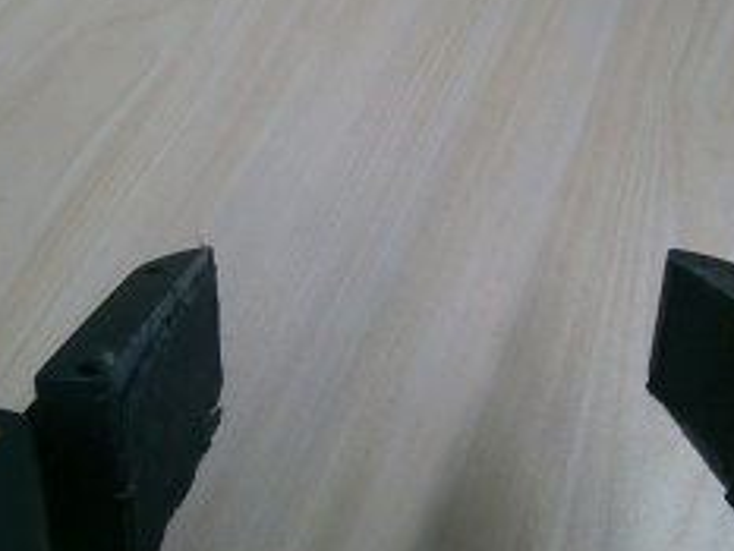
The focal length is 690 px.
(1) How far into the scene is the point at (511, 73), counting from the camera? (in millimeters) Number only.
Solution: 195
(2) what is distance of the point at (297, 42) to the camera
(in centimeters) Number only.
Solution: 20.5
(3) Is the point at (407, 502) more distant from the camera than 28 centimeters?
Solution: no
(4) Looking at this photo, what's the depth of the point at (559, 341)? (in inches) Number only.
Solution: 6.1
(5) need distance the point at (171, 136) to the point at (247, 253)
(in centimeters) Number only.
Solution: 4.5
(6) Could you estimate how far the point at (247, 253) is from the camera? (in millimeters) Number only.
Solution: 170
